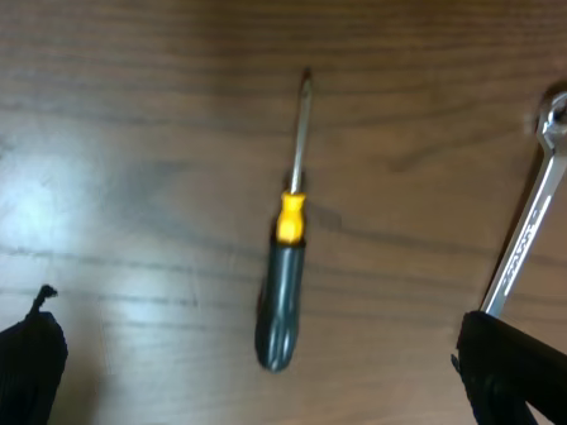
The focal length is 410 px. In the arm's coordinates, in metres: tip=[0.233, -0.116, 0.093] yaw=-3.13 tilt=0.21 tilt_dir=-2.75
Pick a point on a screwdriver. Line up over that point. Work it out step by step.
Screwdriver: at (279, 305)
Going straight down, the gripper lands at: (214, 193)
Offset right in the picture: about 0.028 m
Offset up in the picture: about -0.055 m
Picture right, in the arm's axes = (cos(yaw), sin(yaw)) = (cos(-3.13), sin(-3.13)) = (-1.000, -0.012)
Picture up, in the arm's axes = (-sin(yaw), cos(yaw)) = (0.012, -1.000)
Move = offset right * picture right + offset up * picture up = 0.028 * (-1.000, -0.012) + (-0.055) * (0.012, -1.000) = (-0.029, 0.055) m
Goal = tip + move = (0.233, -0.116) + (-0.029, 0.055) = (0.204, -0.061) m
Distance to move = sqrt((-0.029)^2 + 0.055^2) = 0.062 m
Lined up already (within 0.02 m)? 0.062 >= 0.02, so no
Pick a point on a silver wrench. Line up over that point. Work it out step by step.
Silver wrench: at (562, 109)
Going straight down, the gripper lands at: (214, 193)
Offset right in the picture: about 0.171 m
Offset up in the picture: about 0.037 m
Picture right, in the arm's axes = (cos(yaw), sin(yaw)) = (cos(-3.13), sin(-3.13)) = (-1.000, -0.012)
Picture up, in the arm's axes = (-sin(yaw), cos(yaw)) = (0.012, -1.000)
Move = offset right * picture right + offset up * picture up = 0.171 * (-1.000, -0.012) + 0.037 * (0.012, -1.000) = (-0.171, -0.039) m
Goal = tip + move = (0.233, -0.116) + (-0.171, -0.039) = (0.062, -0.155) m
Distance to move = sqrt((-0.171)^2 + (-0.039)^2) = 0.175 m
Lined up already (within 0.02 m)? 0.175 >= 0.02, so no
